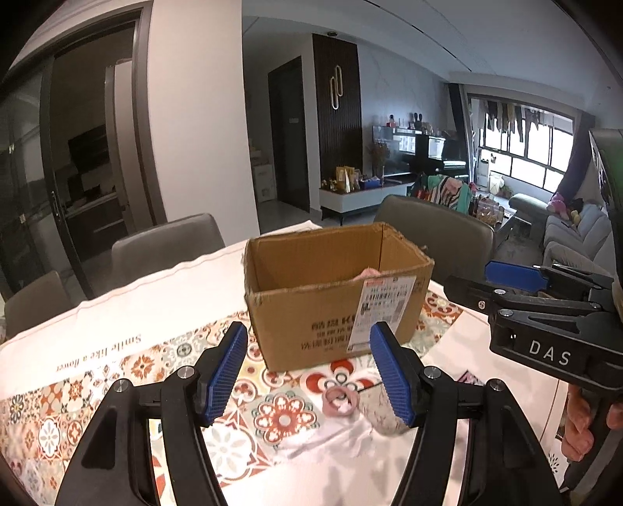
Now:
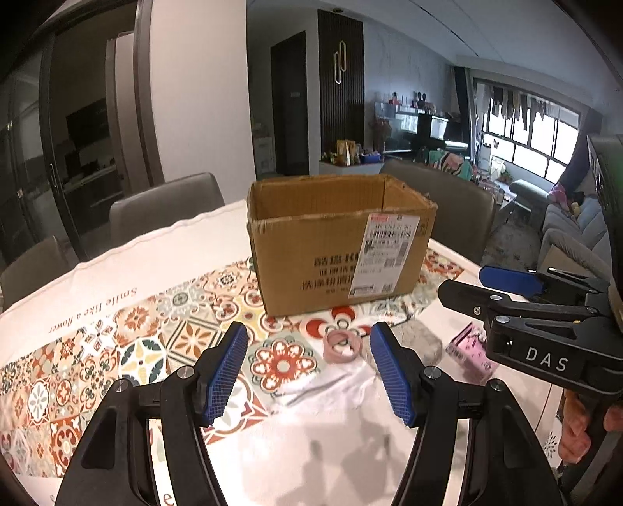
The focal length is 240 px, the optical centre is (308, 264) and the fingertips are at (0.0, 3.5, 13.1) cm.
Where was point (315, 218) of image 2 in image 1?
[310, 289]
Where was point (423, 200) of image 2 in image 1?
[420, 254]
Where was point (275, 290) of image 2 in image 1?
[275, 352]
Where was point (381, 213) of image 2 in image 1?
[377, 277]
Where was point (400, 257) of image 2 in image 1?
[397, 314]
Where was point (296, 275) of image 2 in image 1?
[294, 339]
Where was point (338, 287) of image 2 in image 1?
[336, 345]
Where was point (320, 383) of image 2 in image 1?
[319, 438]
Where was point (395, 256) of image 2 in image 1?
[391, 314]
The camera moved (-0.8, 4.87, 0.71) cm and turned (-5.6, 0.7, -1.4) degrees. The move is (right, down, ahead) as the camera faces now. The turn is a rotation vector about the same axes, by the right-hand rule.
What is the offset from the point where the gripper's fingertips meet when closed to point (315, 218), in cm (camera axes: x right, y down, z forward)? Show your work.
Match in image 1: (310, 289)
Lens distortion: small
With the camera's turn undone = (310, 289) rotated by (5.6, -0.7, 1.4) degrees = (307, 265)
Shift in y = 265 - 218 = 47 px
Pixels from centre = 265 - 264 = 1 px
Depth = (focal length · move down - pixels from centre · move ahead) / shift = (240 · 4.87 - 1 · 0.71) / 47 = (1168.8 - 0.71) / 47 = 1168.09 / 47 = 24.9 cm
Right of the camera = (x - centre x) · depth / focal length = (315 - 308) · 24.9 / 240 = 0.7 cm
Down from the camera = (y - centre y) · depth / focal length = (218 - 264) · 24.9 / 240 = -4.8 cm
From the fingertips = (right, down, depth) - fingertips = (0.7, -4.8, 24.9) - (0.0, 3.5, 13.1) = (0.7, -8.3, 11.8) cm
Would closing now pinch that exact spot? no
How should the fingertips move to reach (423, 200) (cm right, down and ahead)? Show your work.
Match in image 1: (420, 254)
Lens distortion: too large to triangulate
Depth ≈ 28.9 cm
Right of the camera ≈ 15.5 cm
Down from the camera ≈ -8.7 cm
From the fingertips = (right, down, depth) - fingertips = (15.5, -8.7, 28.9) - (0.0, 3.5, 13.1) = (15.5, -12.2, 15.8) cm
Would closing now pinch that exact spot? no
